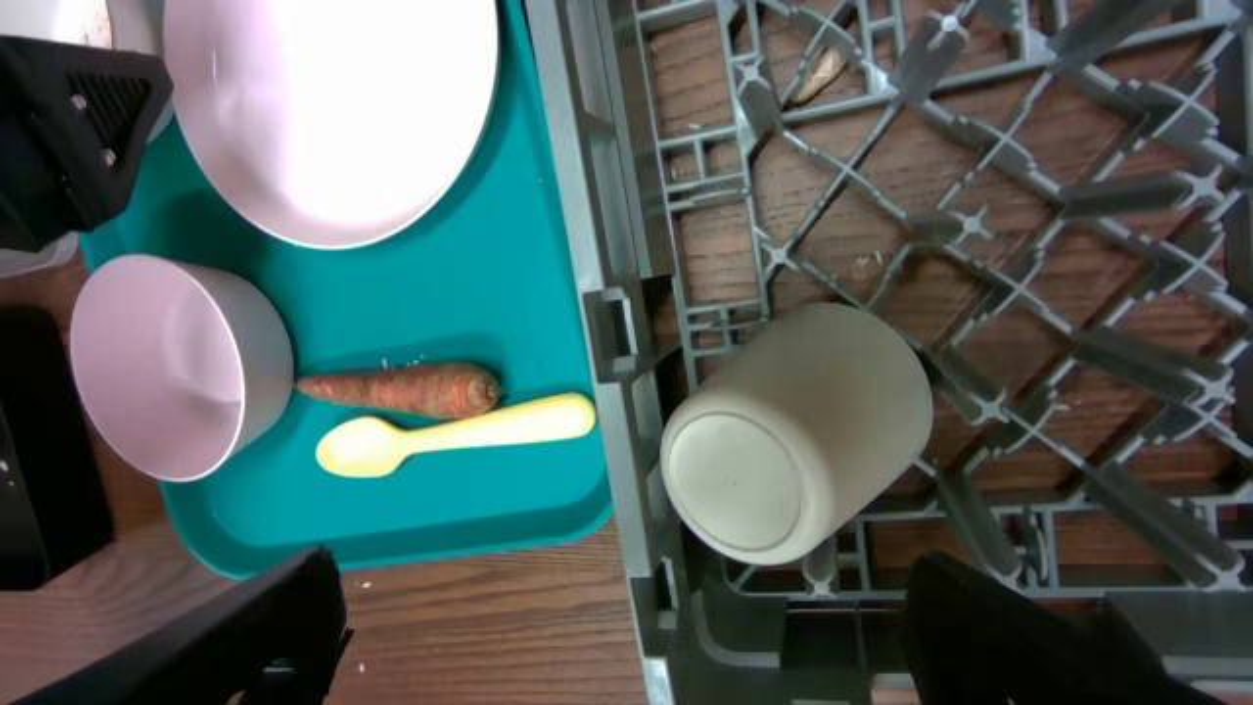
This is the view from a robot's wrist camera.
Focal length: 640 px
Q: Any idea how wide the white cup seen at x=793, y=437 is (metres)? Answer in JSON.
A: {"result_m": 0.058}
